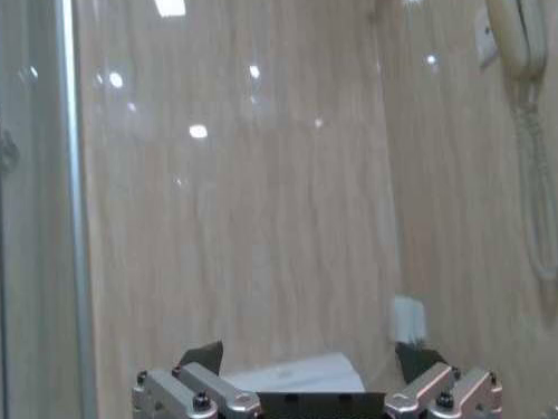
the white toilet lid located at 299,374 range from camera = 0.93 metres.
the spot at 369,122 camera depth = 1.31 metres.
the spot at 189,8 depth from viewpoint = 1.28 metres.
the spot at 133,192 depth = 1.19 metres.
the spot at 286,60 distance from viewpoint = 1.30 metres.
